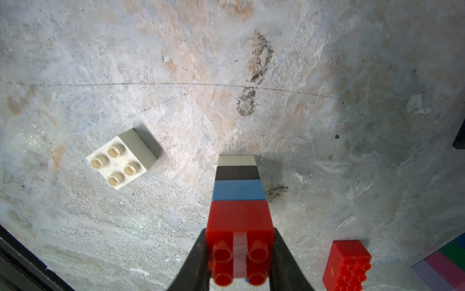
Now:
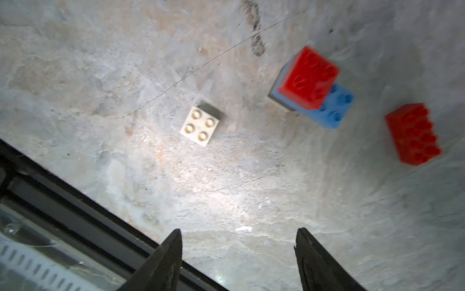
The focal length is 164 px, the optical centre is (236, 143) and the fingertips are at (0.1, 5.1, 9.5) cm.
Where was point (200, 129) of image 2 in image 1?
[117, 168]
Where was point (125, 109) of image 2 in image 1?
[15, 74]
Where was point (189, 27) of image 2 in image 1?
[163, 18]
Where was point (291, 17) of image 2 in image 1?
[304, 94]
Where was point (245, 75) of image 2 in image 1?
[214, 128]
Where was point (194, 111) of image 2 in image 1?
[114, 146]
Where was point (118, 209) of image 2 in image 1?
out of view
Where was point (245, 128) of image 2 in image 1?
[186, 183]
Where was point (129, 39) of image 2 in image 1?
out of view
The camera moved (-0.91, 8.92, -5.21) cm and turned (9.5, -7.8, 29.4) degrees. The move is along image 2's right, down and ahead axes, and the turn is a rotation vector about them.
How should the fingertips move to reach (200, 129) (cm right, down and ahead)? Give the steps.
Same point in image 1: (117, 168)
Lens distortion: small
With the camera's turn undone = (117, 168) rotated by (-9.5, 7.8, -29.4) degrees = (174, 243)
Shift in y = 243 - 129 = 114 px
Pixels from centre = 243 - 143 = 100 px
Depth = (focal length * move down - pixels from centre * move ahead) / shift = (164 * 8.92 - 100 * (-5.21)) / 114 = (1462.88 - (-521)) / 114 = 1983.88 / 114 = 17.4 cm
Right of the camera = (x - centre x) * depth / focal length = (200 - 236) * 17.4 / 164 = -3.8 cm
Down from the camera = (y - centre y) * depth / focal length = (129 - 143) * 17.4 / 164 = -1.5 cm
From the fingertips = (right, down, depth) - fingertips = (-3.8, -1.5, 17.4) - (0.1, 5.1, 9.5) = (-3.9, -6.6, 7.9) cm
Between the fingers? no
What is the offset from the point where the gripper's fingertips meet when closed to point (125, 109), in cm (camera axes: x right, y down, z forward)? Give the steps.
Same point in image 1: (15, 74)
Lens distortion: small
With the camera's turn undone = (15, 74) rotated by (-9.5, 7.8, -29.4) degrees = (70, 203)
Shift in y = 203 - 109 = 94 px
Pixels from centre = 203 - 143 = 60 px
Depth = (focal length * move down - pixels from centre * move ahead) / shift = (164 * 8.92 - 60 * (-5.21)) / 94 = (1462.88 - (-312.6)) / 94 = 1775.48 / 94 = 18.9 cm
Right of the camera ~ -13.0 cm
Down from the camera ~ -3.6 cm
From the fingertips = (right, down, depth) - fingertips = (-13.0, -3.6, 18.9) - (0.1, 5.1, 9.5) = (-13.1, -8.7, 9.4) cm
Between the fingers? no
